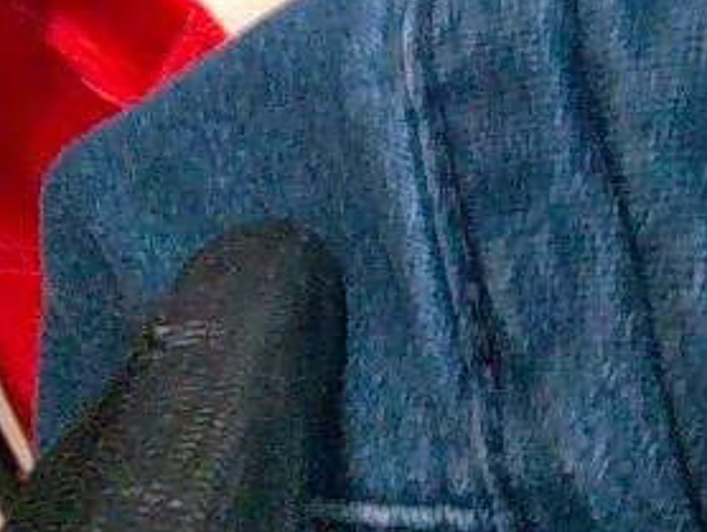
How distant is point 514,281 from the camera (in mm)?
87

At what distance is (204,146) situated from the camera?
0.117 metres

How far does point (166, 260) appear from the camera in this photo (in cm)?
12.3

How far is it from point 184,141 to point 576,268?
0.054 m

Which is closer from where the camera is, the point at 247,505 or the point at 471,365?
the point at 247,505

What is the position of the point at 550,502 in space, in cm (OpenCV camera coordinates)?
(1.6, 1.9, 8.3)

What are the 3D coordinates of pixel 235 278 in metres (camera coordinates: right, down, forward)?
(-0.010, 0.001, 0.088)

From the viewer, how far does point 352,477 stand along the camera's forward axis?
98 millimetres

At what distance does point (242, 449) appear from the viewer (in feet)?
0.224

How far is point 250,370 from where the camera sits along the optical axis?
0.246 ft

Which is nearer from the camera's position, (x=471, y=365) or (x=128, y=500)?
(x=128, y=500)

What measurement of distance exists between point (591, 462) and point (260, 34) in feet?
0.188

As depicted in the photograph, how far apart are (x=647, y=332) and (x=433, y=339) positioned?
0.80 inches

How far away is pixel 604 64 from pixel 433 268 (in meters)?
0.024

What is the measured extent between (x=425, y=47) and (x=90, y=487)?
0.046 metres

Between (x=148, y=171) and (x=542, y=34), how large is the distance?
0.058 m

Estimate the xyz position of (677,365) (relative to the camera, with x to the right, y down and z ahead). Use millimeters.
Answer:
(24, 7, 74)

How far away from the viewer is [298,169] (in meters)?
0.105

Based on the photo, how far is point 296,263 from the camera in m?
0.092

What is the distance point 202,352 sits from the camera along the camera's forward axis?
77 mm
